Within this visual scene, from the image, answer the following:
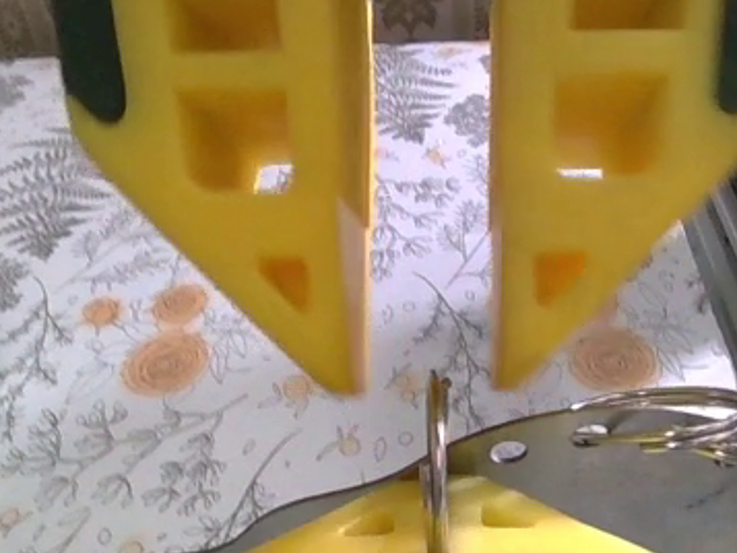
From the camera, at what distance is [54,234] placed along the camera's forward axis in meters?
0.47

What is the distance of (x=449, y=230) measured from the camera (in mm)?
438

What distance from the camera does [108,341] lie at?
39.5 centimetres

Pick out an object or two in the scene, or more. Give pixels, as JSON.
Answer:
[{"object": "keyring", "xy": [438, 454]}]

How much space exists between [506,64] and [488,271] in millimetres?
340

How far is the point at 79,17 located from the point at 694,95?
5.7cm

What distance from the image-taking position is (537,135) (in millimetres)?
73

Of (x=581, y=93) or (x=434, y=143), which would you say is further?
(x=434, y=143)

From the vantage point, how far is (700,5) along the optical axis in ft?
0.23

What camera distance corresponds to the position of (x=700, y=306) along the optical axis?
372mm

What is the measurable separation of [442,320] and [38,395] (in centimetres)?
18.6

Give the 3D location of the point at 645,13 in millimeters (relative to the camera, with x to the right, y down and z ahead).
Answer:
(27, -26, 76)

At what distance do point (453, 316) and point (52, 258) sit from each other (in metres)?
0.23

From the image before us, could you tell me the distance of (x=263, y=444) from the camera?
1.110 ft

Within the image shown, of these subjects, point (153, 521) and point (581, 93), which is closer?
point (581, 93)

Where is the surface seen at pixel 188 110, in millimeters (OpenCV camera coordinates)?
(-17, -16, 77)

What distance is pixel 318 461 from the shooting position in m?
0.33
